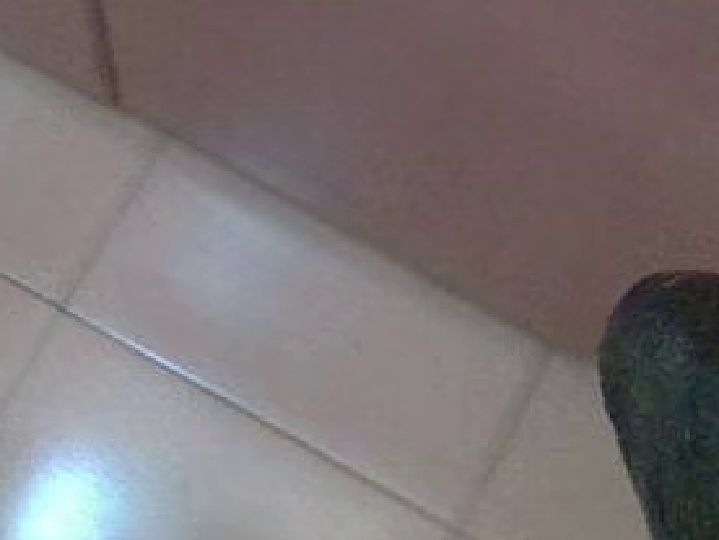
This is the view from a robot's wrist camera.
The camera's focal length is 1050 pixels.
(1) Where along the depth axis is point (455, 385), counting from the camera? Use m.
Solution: Roughly 0.699 m from the viewpoint.
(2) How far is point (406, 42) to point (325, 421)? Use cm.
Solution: Estimated: 31.8 cm.
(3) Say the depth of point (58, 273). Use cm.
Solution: About 68.9 cm from the camera.
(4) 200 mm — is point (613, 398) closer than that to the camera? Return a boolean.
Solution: true
